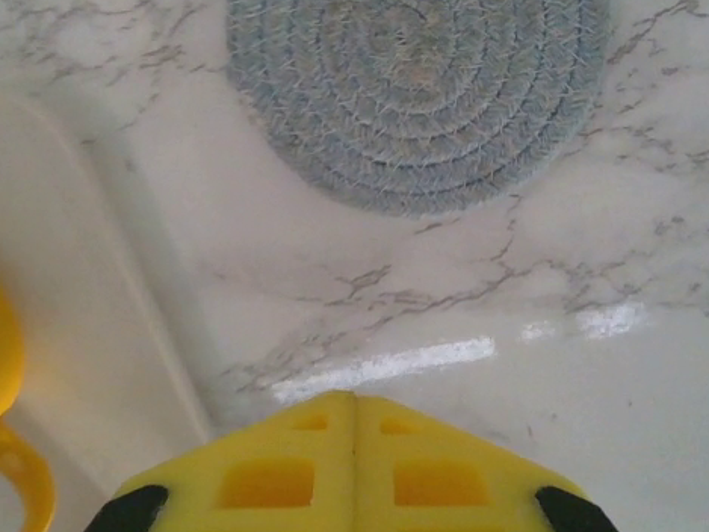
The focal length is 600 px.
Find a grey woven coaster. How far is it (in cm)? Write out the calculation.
Location: (419, 12)
Edges: (227, 21), (608, 21)
Apparent size = 608 - 227 = 381 px
Physical size ~ 10.6 cm
Distance from the camera = focal length * physical size / apparent size = 600 * 10.6 / 381 = 16.7 cm
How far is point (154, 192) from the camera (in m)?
0.19
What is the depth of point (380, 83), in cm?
17.3
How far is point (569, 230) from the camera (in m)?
0.18
